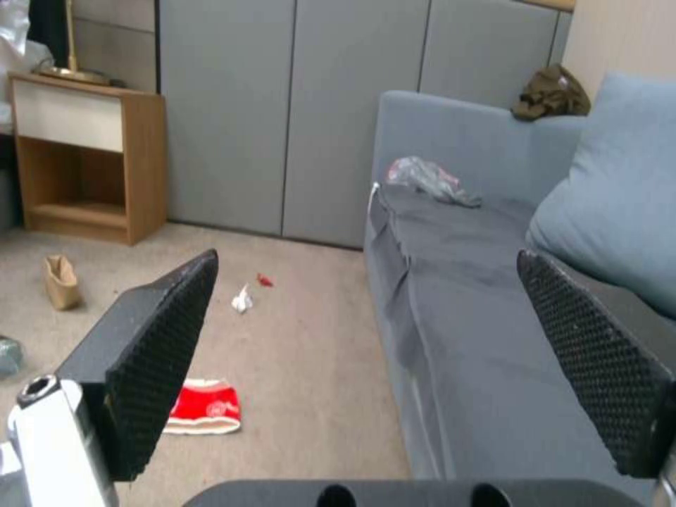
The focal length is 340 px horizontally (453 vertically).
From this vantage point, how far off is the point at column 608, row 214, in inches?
29.2 inches
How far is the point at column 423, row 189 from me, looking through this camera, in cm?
119.6 centimetres
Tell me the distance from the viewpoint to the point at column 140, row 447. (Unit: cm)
8.2 centimetres
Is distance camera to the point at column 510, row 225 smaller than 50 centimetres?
no
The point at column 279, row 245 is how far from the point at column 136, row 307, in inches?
57.4 inches
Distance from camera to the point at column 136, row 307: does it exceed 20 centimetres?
no
